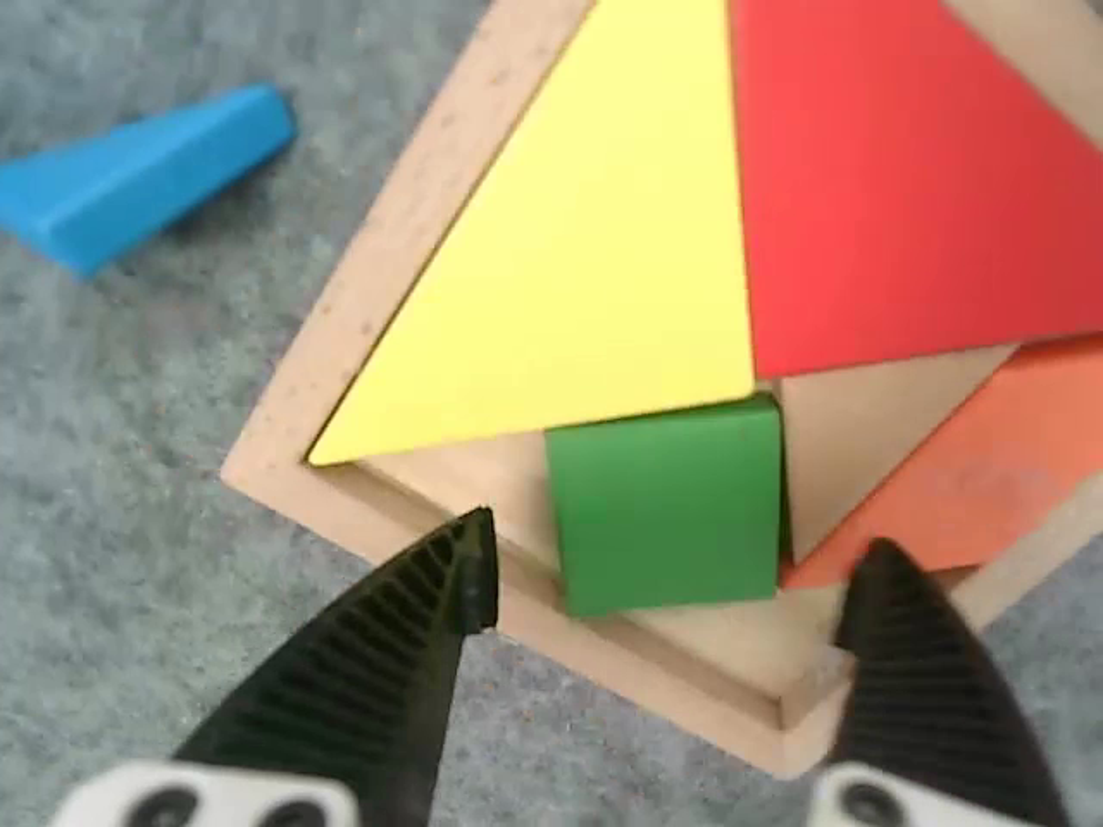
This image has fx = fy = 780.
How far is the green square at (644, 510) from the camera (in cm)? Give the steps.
Actual span ≈ 4.0 cm
Opposite edges: (559, 521), (781, 494)
Span in pixels = sqrt((781 - 559)^2 + (521 - 494)^2) = 224 px
Distance = focal length * actual span / span in pixels = 780 * 4.0 / 224 = 13.9 cm
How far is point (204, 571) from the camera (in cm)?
15.4
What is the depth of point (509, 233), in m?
0.123
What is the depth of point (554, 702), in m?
0.170
